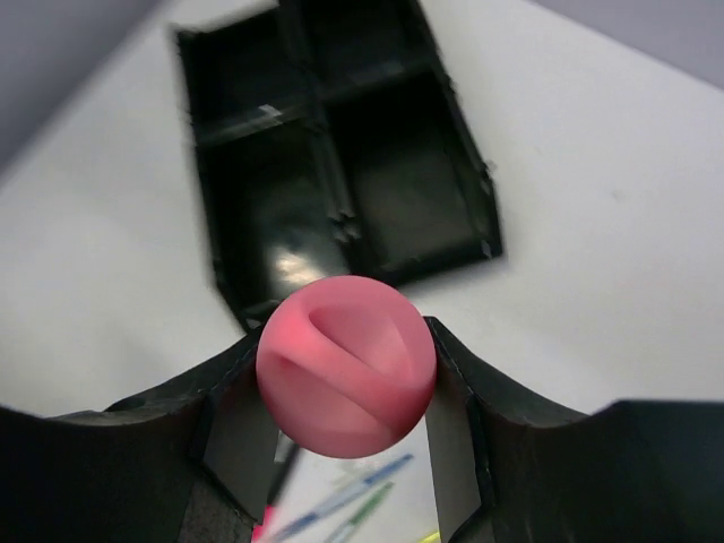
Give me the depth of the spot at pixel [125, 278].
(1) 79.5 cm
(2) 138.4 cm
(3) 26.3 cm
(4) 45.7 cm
4
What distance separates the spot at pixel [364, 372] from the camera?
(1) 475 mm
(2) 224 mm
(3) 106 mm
3
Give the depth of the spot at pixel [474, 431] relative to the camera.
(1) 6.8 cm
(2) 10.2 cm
1
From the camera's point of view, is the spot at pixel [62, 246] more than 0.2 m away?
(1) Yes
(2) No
1
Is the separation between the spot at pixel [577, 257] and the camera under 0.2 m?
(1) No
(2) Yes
1
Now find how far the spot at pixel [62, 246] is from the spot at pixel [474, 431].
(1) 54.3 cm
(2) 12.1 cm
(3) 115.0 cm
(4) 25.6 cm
1
